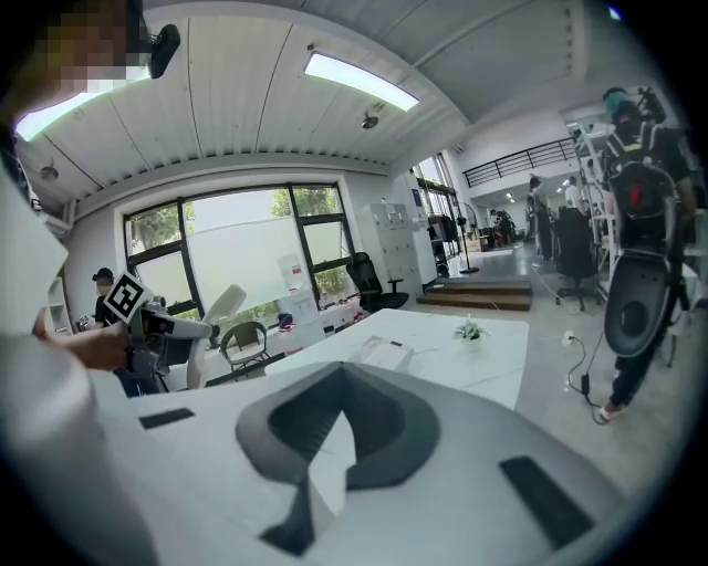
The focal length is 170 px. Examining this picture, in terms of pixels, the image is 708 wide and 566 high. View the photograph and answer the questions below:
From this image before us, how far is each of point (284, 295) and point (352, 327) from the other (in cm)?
197.9

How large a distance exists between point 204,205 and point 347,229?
241.2 centimetres

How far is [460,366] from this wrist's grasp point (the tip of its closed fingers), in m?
0.43

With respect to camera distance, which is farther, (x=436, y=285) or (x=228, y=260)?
(x=436, y=285)

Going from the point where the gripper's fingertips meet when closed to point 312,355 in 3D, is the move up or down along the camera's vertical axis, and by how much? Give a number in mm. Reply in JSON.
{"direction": "down", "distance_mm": 240}

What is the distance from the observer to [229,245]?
6.852 ft

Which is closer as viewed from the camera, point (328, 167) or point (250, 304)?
point (250, 304)

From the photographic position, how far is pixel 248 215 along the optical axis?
7.345 ft

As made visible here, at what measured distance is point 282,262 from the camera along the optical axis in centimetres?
201.8

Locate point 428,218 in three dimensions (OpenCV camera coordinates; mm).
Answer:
(2178, -1738, 4102)

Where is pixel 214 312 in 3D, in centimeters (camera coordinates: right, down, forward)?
(-23.3, 5.2, 24.4)

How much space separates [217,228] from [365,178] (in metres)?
2.75

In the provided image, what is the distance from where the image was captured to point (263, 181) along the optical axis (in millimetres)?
2229

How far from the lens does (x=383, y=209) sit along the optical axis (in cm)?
258.7

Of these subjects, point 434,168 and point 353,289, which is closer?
point 353,289

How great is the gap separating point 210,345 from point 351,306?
83.66 inches

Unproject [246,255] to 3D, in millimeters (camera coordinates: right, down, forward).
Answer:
(-1488, -390, 2215)

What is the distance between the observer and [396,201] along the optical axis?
340.0 centimetres

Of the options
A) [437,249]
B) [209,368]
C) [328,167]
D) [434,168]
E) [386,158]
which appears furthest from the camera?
[434,168]

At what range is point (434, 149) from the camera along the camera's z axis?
7.452ft

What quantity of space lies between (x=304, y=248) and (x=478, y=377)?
8.762 feet

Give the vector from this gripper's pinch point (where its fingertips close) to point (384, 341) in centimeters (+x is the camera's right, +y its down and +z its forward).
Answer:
(11.9, 12.7, 38.5)

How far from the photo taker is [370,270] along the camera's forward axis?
2.41m

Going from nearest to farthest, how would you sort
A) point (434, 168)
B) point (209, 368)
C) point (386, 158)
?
1. point (209, 368)
2. point (386, 158)
3. point (434, 168)

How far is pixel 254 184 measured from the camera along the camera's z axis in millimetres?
2204

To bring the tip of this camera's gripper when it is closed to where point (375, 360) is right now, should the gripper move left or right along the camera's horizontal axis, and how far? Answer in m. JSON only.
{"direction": "right", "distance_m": 0.082}

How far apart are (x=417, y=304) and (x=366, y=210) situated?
184.5 cm
